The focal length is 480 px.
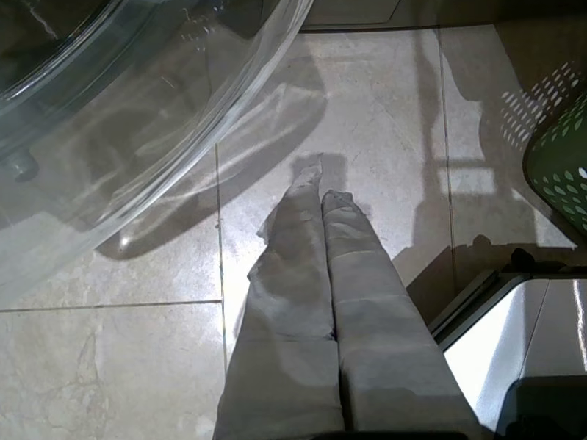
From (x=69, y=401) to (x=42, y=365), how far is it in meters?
0.062

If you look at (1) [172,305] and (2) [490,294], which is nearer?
(2) [490,294]

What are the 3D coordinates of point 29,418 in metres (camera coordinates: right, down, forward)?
(-0.364, 0.274, 0.636)

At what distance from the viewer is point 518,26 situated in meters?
0.707

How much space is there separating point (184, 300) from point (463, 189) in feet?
1.395

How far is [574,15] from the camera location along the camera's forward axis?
706 millimetres

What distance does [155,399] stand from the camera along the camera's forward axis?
0.647 metres

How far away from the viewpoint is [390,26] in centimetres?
68.1

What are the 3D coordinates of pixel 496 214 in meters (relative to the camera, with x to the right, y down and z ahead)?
(0.289, -0.008, 0.689)

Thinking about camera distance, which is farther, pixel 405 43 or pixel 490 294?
pixel 405 43

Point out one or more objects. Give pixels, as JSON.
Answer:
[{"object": "swung-open glass washer door", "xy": [26, 88]}]

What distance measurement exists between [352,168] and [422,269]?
174 mm

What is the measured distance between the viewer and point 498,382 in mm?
425

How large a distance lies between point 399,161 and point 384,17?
7.69 inches

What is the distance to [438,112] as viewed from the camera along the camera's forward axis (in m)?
0.694

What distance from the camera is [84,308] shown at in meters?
0.650

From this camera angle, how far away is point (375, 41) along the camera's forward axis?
2.278 feet
